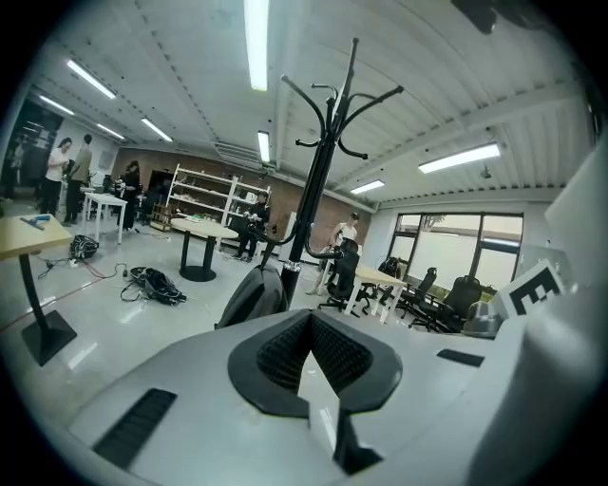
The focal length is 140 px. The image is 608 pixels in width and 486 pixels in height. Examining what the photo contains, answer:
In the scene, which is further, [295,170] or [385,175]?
[295,170]

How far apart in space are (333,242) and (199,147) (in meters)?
4.622

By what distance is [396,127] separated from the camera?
4.968 feet

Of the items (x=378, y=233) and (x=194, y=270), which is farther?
(x=378, y=233)

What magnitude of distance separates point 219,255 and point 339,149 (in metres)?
3.400

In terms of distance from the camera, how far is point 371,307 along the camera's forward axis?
2500mm

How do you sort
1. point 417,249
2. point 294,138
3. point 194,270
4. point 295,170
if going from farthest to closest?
point 295,170 > point 417,249 > point 294,138 > point 194,270

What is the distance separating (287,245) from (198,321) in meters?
3.090

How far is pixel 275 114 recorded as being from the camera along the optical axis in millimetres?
1828

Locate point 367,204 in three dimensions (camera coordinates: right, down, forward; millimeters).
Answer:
(2166, -1320, 4856)

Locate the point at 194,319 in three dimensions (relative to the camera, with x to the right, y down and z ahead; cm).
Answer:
(-104.0, 72.6, 103.0)

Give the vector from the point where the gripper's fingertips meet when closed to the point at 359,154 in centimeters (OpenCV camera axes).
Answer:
(15.2, -31.9, 27.4)

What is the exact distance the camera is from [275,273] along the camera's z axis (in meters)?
0.314

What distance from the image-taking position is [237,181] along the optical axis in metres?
3.709

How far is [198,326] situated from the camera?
3.210 ft

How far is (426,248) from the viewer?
3154mm

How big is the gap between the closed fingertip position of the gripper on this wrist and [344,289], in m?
1.812

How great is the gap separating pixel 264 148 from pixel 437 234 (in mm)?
4529

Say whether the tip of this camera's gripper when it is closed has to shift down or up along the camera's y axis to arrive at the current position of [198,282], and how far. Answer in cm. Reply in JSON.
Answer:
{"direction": "down", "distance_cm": 50.7}

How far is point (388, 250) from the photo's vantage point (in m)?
4.199

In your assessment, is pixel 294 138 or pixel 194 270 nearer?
pixel 194 270

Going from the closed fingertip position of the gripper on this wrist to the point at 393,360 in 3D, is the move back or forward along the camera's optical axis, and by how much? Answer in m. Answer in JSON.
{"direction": "back", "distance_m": 0.068}

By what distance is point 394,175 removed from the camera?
8.959 ft

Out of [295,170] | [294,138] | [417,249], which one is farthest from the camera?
[295,170]

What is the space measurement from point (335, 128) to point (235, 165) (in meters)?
4.659

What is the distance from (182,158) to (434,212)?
297.39 inches

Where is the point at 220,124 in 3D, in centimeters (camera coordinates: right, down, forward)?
(-189.5, -257.5, 236.5)
